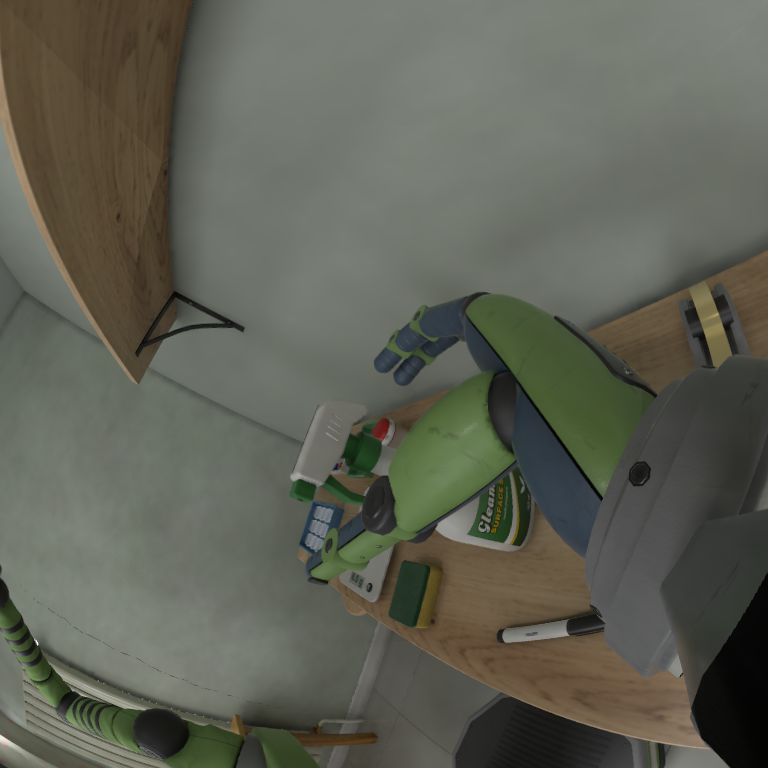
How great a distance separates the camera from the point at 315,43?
16.9 cm

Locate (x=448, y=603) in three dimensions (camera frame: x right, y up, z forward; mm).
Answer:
(86, -294, 366)

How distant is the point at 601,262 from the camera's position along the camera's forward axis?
0.30 m

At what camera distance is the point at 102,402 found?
1104mm

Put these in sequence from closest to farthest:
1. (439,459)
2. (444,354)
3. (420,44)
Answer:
(439,459) < (420,44) < (444,354)

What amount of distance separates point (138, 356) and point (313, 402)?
0.53 metres

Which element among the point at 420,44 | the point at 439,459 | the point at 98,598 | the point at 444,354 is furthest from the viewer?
the point at 98,598

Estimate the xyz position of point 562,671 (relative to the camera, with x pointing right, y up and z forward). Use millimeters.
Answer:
(169, -273, 192)

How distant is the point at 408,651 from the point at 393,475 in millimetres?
1772

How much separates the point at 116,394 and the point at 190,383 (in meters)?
0.40

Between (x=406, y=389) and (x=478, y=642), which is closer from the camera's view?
(x=478, y=642)

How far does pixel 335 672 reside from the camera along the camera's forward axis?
48.99 inches

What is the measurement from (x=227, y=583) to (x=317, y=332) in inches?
50.69

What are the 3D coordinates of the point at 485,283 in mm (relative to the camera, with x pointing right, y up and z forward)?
(128, 127, 388)

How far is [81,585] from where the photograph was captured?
80.9 cm

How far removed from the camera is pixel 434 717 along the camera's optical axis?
2.936ft

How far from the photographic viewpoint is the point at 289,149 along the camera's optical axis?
0.28 metres

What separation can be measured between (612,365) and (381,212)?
33.8cm

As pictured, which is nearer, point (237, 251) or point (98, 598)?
point (237, 251)

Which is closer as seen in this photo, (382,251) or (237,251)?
(382,251)

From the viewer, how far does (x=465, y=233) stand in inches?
13.03

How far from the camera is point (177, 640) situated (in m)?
0.96

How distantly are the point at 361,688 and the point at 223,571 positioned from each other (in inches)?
40.57
